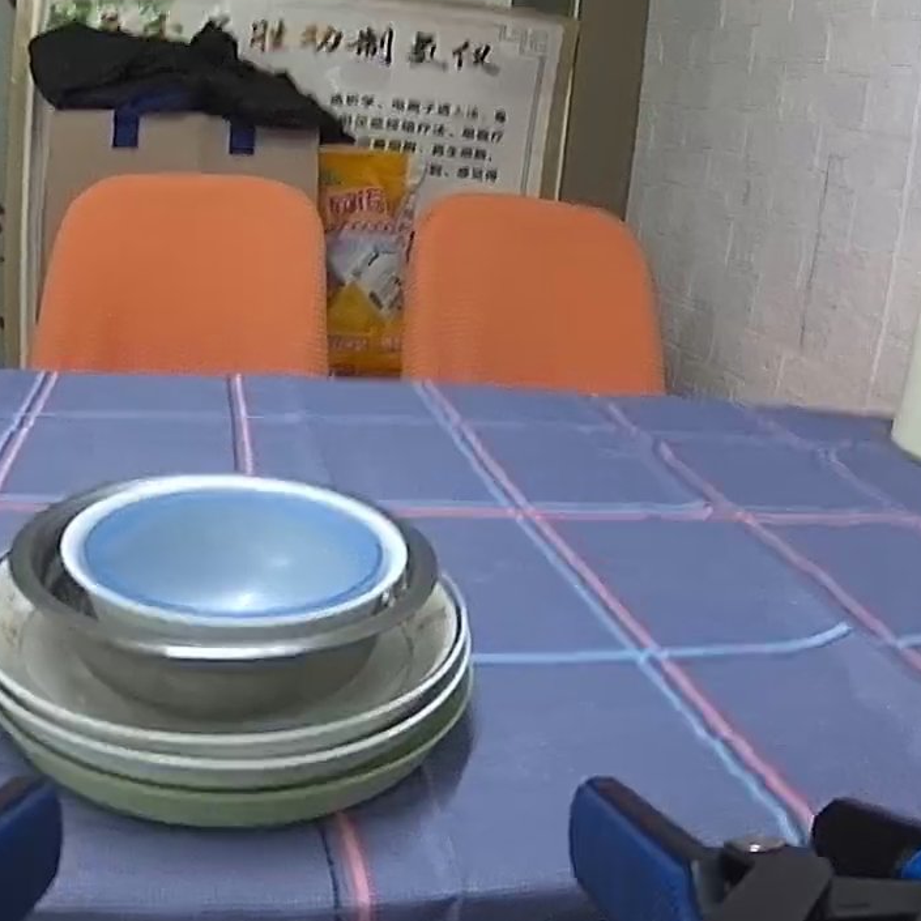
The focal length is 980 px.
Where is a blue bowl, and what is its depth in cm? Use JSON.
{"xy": [208, 555], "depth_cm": 36.8}
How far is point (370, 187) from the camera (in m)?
1.555
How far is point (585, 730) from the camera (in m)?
0.354
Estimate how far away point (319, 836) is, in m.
0.291
